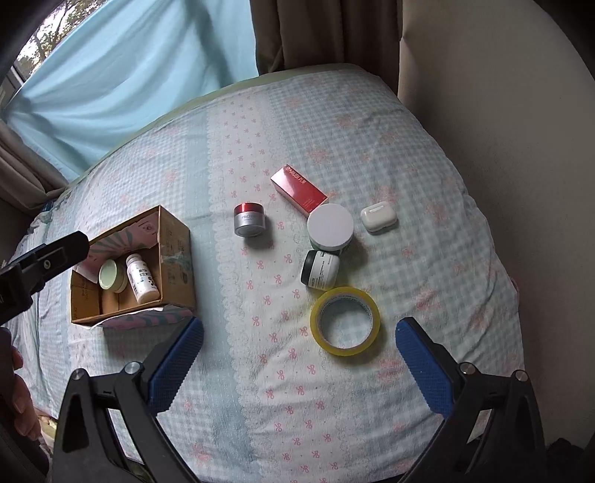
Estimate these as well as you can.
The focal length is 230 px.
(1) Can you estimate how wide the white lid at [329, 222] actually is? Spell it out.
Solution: Seven centimetres
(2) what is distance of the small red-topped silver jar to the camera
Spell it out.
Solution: Thirty-six centimetres
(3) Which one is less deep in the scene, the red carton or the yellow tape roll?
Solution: The yellow tape roll
